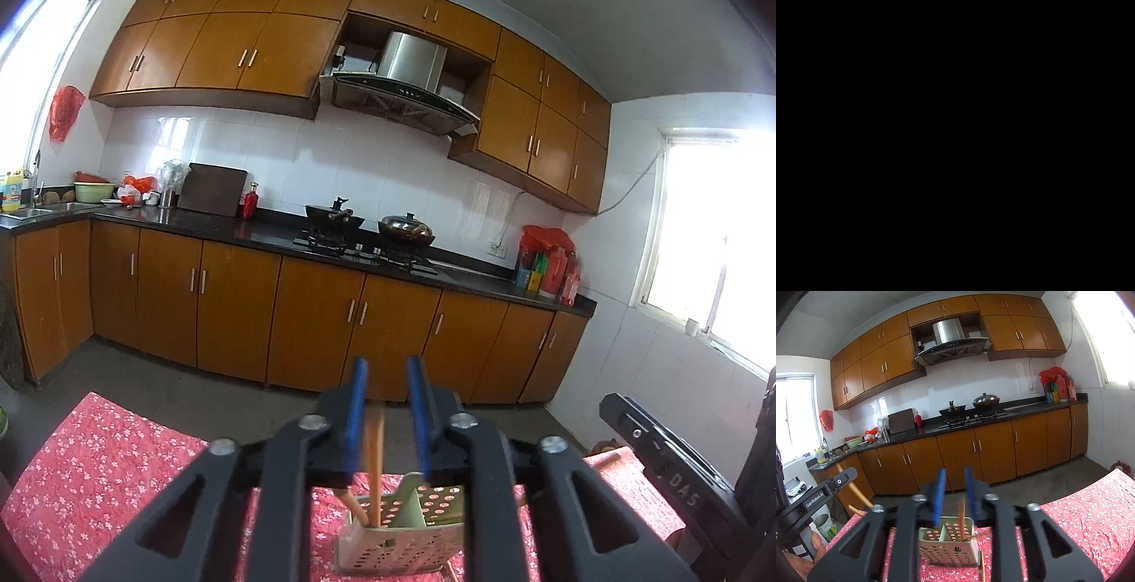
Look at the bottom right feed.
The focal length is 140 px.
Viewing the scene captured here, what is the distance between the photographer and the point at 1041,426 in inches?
49.53

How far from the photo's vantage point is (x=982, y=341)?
1226 mm

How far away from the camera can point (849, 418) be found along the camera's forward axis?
2.00 m

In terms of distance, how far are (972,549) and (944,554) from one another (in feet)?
0.21

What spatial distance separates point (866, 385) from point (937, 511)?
6.542 feet

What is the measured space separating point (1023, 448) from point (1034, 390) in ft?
3.18

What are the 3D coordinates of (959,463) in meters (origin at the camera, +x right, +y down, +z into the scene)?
(0.049, 0.283, 1.420)

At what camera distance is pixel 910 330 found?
4.234ft

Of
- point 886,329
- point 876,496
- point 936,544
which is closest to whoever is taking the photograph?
point 936,544

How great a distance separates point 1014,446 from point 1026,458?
22.3 centimetres

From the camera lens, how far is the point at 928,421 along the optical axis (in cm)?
190.0

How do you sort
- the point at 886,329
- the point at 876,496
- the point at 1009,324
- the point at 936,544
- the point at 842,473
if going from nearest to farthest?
the point at 842,473
the point at 936,544
the point at 1009,324
the point at 886,329
the point at 876,496

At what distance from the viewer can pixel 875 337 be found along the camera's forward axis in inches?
51.98

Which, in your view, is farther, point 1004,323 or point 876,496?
point 876,496

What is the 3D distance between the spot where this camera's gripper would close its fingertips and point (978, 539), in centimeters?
30.7

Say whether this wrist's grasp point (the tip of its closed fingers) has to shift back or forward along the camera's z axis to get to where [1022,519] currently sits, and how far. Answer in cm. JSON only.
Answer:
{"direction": "back", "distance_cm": 6.1}

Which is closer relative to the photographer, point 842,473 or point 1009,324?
point 842,473

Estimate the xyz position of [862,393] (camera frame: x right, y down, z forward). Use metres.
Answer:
(-1.293, -0.598, 1.535)

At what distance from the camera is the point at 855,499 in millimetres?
1257

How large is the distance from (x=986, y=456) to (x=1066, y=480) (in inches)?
38.41

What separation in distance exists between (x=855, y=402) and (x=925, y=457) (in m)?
1.56

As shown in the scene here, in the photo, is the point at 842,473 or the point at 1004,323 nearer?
the point at 842,473

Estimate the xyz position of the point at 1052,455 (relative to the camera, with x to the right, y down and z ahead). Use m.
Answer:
(1.135, 0.225, 1.325)

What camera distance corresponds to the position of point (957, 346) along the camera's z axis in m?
1.27

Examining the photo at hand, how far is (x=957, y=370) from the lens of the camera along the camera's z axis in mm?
1739

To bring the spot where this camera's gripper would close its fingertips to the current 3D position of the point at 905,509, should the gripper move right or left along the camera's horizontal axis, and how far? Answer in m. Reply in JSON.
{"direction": "left", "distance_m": 0.032}

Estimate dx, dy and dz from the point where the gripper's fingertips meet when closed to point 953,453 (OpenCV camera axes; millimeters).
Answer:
(-15, 133, 1268)
